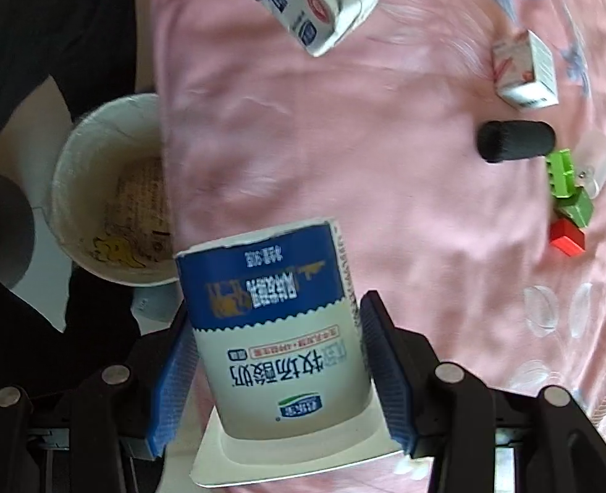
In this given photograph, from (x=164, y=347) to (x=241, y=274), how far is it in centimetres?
2.8

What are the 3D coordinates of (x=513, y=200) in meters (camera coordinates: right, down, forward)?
(0.182, -0.035, 0.291)

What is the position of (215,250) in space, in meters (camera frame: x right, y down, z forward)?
(-0.020, 0.001, 0.085)

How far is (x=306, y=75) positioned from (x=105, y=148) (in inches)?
16.52

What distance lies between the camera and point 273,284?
8.6 centimetres

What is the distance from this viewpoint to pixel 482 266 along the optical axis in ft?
0.921

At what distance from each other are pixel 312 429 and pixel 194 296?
0.145 feet

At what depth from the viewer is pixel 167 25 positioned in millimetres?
260

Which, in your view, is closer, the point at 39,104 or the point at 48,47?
the point at 48,47

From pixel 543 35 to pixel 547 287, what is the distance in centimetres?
26.9

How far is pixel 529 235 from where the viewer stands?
299mm

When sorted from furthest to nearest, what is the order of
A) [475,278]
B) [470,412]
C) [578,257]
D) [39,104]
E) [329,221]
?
1. [39,104]
2. [578,257]
3. [475,278]
4. [329,221]
5. [470,412]

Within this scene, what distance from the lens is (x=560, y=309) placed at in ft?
0.995

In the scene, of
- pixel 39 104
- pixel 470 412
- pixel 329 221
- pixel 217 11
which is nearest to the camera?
pixel 470 412

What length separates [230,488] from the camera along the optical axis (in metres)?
0.279

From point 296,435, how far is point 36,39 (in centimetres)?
47.3

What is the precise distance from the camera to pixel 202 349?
0.091m

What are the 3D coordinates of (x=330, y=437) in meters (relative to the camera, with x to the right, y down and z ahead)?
(0.007, 0.048, 0.087)

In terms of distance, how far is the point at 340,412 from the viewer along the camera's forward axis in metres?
0.089

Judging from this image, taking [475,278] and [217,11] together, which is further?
[475,278]

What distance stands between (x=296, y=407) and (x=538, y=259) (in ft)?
1.006

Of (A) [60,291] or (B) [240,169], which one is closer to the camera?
(B) [240,169]

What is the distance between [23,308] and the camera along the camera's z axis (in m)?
0.340
